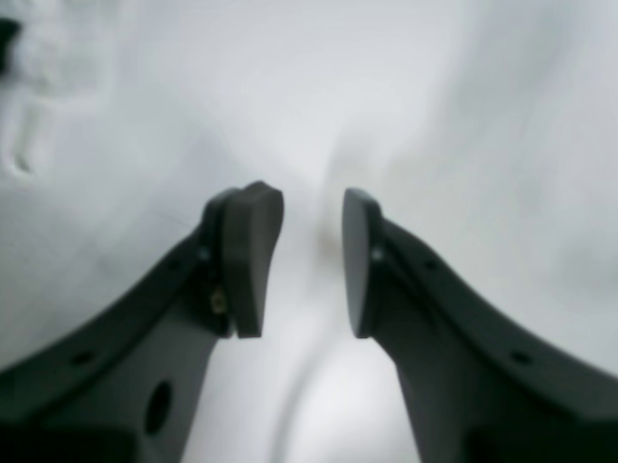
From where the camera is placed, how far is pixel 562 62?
17.6 centimetres

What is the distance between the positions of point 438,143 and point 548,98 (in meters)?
0.056

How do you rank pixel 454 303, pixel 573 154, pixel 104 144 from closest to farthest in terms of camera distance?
pixel 454 303 < pixel 573 154 < pixel 104 144

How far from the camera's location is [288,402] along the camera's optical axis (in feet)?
0.632

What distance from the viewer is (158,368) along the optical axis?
6.6cm

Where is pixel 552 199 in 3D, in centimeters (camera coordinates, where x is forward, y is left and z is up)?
(17.1, -11.7, 1.6)

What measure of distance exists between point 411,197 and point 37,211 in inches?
10.04

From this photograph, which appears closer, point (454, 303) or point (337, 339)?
point (454, 303)

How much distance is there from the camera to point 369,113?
19.7 centimetres

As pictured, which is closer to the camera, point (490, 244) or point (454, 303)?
point (454, 303)

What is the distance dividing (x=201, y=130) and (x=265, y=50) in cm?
6.3

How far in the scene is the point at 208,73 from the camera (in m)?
0.224

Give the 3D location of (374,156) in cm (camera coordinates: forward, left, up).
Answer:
(19.4, -3.6, 4.1)

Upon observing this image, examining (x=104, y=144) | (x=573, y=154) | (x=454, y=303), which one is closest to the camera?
(x=454, y=303)

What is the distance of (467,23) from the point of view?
0.619 feet

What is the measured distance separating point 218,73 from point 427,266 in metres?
0.198

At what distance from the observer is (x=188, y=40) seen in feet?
0.755

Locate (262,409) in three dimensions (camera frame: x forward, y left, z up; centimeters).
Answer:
(19.6, 2.6, -9.9)

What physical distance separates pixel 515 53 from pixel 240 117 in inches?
6.03

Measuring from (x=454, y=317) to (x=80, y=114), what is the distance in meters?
0.279

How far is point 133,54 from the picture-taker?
240mm

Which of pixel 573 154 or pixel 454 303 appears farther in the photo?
pixel 573 154

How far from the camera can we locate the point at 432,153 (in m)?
0.187
